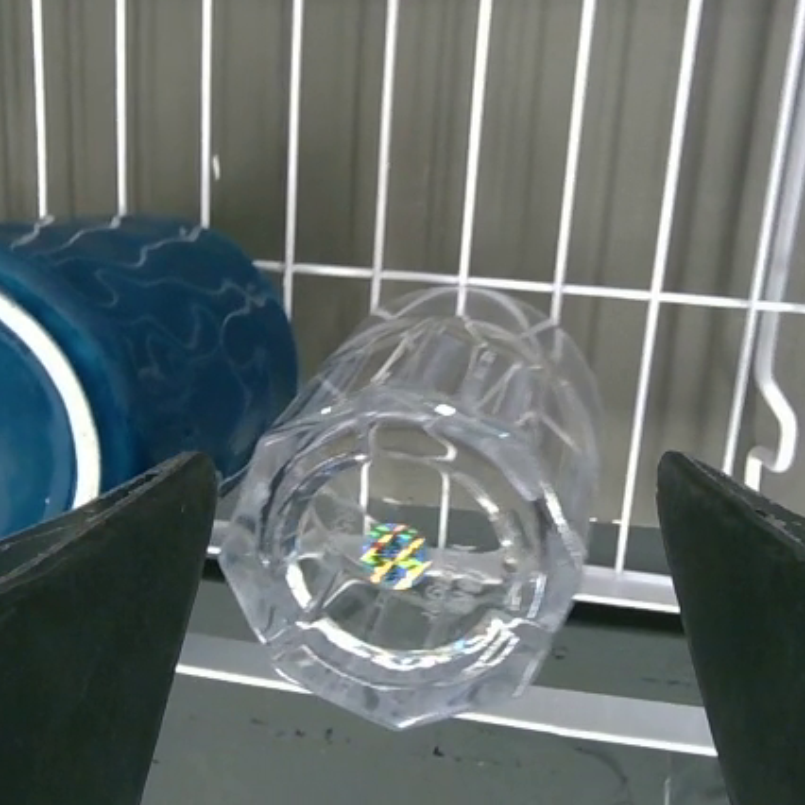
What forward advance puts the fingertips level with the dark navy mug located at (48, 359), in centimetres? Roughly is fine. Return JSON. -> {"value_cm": 1}
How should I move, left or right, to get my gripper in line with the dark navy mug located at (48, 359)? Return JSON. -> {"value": "left"}
